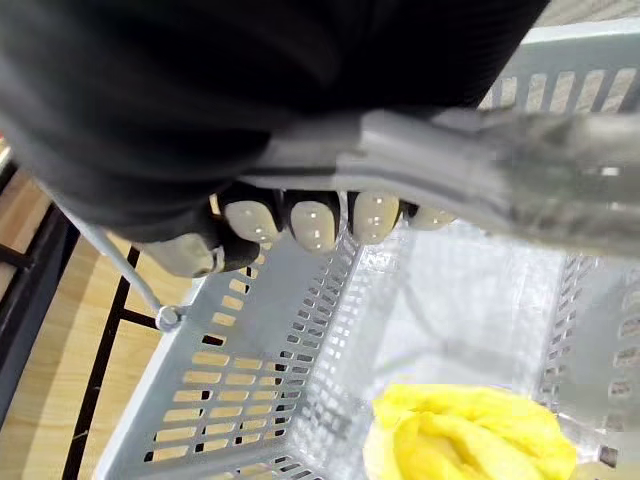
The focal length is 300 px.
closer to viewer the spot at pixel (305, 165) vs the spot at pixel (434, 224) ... spot at pixel (305, 165)
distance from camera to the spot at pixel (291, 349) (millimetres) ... 296
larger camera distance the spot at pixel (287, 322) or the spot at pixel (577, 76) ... spot at pixel (287, 322)
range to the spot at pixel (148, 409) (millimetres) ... 181
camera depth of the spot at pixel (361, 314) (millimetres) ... 333
